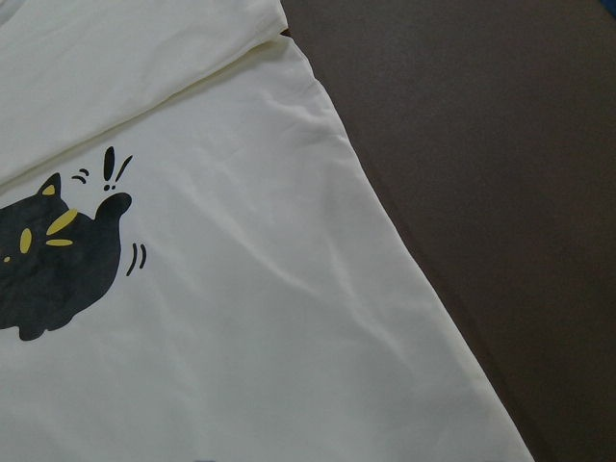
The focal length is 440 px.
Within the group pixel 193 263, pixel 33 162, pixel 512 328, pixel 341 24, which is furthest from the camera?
pixel 33 162

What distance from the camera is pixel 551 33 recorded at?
249 millimetres

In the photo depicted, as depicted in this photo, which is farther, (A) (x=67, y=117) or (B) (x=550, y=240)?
(A) (x=67, y=117)

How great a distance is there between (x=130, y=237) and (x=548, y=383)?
0.253 m

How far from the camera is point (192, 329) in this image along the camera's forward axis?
0.259 m

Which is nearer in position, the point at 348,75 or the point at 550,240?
the point at 550,240

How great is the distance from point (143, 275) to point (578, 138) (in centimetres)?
26.0

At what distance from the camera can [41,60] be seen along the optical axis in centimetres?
38.3

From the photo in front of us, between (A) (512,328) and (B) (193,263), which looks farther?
(B) (193,263)

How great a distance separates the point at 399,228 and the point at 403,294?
0.119 ft

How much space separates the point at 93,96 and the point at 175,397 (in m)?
0.238

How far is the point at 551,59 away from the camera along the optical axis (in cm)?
24.4

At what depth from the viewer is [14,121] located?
366 millimetres

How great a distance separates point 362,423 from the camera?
8.47 inches

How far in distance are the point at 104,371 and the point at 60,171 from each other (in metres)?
0.159

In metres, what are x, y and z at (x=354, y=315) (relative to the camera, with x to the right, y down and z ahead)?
(0.024, 0.045, 0.232)

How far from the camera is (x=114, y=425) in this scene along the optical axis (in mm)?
256

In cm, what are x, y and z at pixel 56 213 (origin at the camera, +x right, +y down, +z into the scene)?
(-18.4, -1.2, 32.4)

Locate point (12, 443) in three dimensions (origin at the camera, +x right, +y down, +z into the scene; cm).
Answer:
(-18.4, 13.2, 27.3)

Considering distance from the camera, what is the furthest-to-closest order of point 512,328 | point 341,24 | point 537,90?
point 341,24
point 537,90
point 512,328

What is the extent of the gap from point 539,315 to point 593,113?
109 millimetres

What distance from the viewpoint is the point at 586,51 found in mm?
239

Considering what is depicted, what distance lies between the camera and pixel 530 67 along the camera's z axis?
9.70 inches
